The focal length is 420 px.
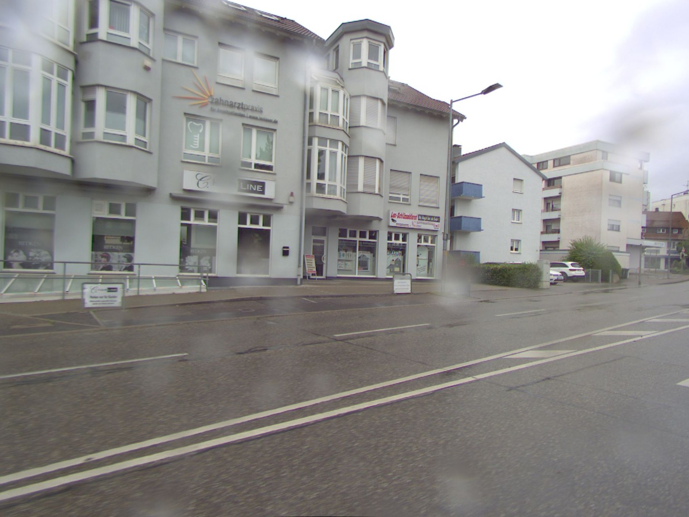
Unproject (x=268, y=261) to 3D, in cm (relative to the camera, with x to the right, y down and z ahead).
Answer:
(-303, 13, 1686)

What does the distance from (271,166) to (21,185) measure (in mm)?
8337

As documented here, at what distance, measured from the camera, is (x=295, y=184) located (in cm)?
1730

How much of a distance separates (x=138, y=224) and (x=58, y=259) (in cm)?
265

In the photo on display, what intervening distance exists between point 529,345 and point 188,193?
12.2 m

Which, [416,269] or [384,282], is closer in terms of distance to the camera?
[384,282]

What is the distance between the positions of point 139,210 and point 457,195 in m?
27.0

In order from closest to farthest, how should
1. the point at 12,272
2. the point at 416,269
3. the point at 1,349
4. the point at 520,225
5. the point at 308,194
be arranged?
the point at 12,272 → the point at 1,349 → the point at 308,194 → the point at 416,269 → the point at 520,225

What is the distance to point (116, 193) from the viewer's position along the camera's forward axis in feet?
46.6

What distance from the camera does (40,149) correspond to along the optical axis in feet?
38.3

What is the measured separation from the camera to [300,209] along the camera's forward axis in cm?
1738

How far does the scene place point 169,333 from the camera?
15009 millimetres

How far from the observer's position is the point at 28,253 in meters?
13.1

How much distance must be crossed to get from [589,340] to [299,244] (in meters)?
11.5

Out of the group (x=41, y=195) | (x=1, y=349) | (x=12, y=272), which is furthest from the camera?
(x=41, y=195)

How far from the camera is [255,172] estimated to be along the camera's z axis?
1648 cm

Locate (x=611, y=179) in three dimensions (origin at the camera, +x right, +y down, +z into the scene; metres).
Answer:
(31.65, -9.07, 51.78)

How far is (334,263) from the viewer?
71.4 ft

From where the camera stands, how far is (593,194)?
51231 millimetres

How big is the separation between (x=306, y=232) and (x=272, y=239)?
425 cm

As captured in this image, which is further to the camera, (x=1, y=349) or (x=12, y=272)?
(x=1, y=349)

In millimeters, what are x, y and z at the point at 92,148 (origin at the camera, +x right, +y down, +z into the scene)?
(-7762, -3239, 12766)

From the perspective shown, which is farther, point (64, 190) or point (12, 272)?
point (64, 190)
